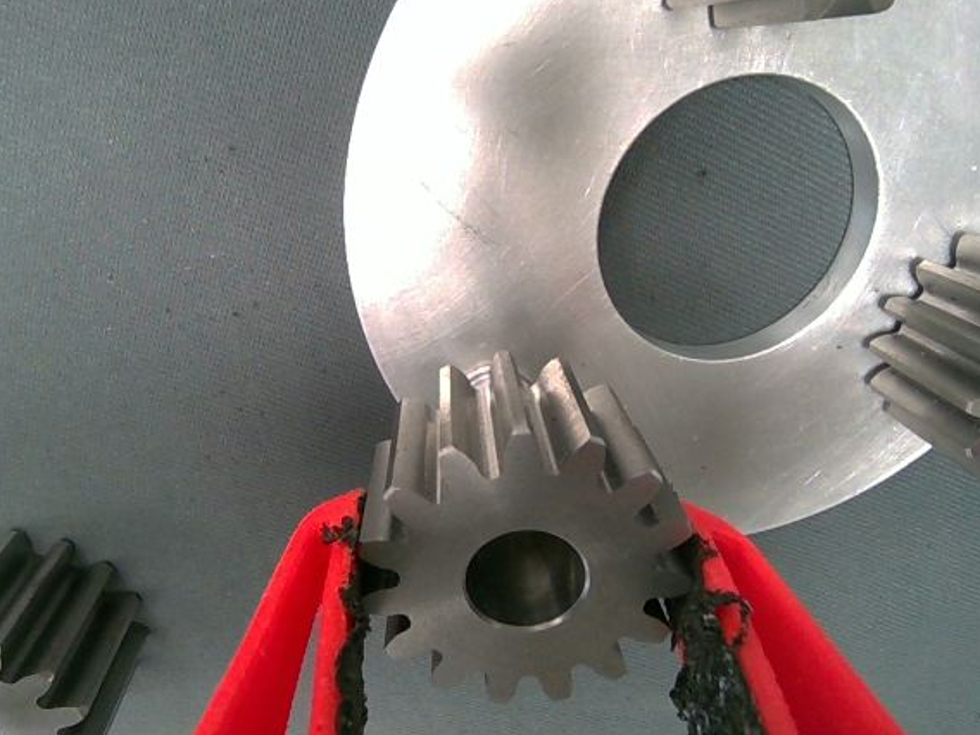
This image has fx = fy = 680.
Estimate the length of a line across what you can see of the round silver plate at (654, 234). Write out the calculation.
Actual span ~ 11.0 cm
Endpoints: (347, 231), (951, 237)
Span in pixels = sqrt((951 - 347)**2 + (237 - 231)**2) = 604 px
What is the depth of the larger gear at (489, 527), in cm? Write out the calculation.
Actual span ~ 3.9 cm
Endpoints: (363, 527), (689, 527)
Span in pixels = 689 - 363 = 326 px
Distance = focal length * actual span / span in pixels = 680 * 3.9 / 326 = 8.1 cm
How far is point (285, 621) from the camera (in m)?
0.072
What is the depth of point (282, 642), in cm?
7.1
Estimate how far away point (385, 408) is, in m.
0.136
